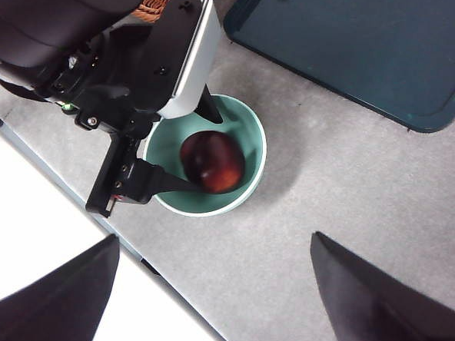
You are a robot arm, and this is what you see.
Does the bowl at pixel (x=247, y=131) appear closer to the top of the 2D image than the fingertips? Yes.
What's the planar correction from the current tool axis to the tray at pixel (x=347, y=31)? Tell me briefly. Roughly 0.140 meters right and 0.066 meters up.
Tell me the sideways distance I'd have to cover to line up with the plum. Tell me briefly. 0.002 meters left, more or less.
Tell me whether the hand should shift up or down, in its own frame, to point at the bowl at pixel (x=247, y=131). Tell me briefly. The gripper should go down.
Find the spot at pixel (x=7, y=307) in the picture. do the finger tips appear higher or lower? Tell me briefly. In the picture, the finger tips appear higher than the spot at pixel (x=7, y=307).
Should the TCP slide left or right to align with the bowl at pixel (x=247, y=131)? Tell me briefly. right
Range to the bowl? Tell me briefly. I'd estimate 0.339 meters.
